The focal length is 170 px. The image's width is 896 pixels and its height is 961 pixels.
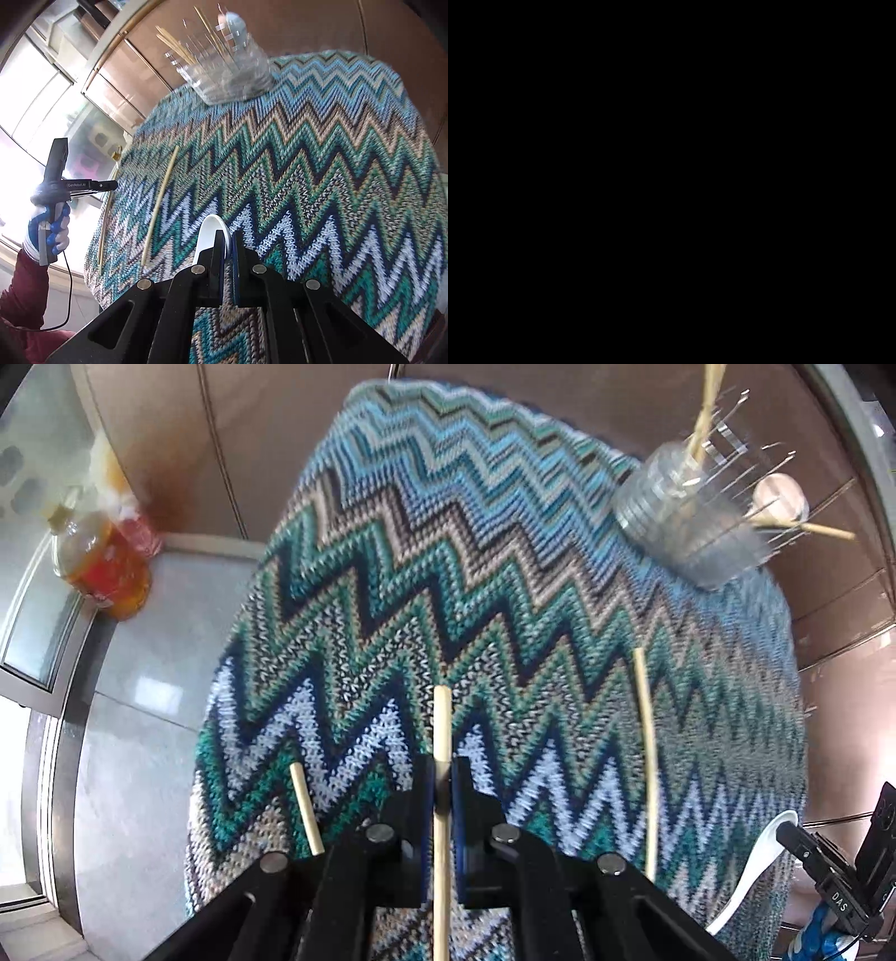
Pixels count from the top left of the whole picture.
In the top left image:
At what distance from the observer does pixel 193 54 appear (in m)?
0.19

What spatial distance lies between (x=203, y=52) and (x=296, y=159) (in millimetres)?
194

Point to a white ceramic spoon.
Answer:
[208, 232]

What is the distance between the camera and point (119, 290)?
19.8cm

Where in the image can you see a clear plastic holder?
(224, 73)

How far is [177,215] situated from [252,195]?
98 mm

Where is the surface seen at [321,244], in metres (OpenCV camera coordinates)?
(0.076, 0.044, 0.120)

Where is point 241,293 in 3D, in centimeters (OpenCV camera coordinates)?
(0.6, 4.4, 6.5)

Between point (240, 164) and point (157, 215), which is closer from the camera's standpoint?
point (240, 164)

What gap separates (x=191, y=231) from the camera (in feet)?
0.61

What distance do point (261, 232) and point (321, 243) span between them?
5.4 centimetres

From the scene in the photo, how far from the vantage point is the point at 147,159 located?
316 mm

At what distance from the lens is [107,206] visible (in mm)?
321

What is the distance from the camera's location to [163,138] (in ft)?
1.06

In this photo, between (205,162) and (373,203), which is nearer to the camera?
(373,203)

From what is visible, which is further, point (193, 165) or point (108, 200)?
point (108, 200)

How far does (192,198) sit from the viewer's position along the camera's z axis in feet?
0.68

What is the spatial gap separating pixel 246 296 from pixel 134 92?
2.384 feet

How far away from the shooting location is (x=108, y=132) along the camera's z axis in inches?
68.42
